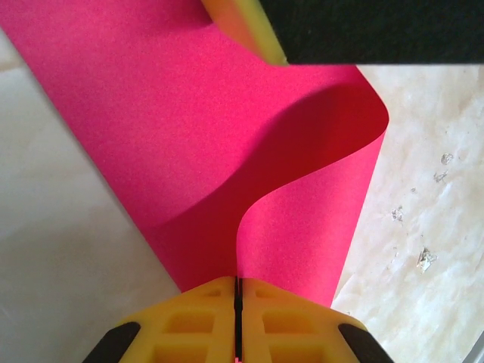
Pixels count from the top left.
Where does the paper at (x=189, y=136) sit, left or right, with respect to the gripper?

It's left for the paper at (x=189, y=136).

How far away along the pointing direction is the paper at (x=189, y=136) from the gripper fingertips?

Looks like 11 mm.

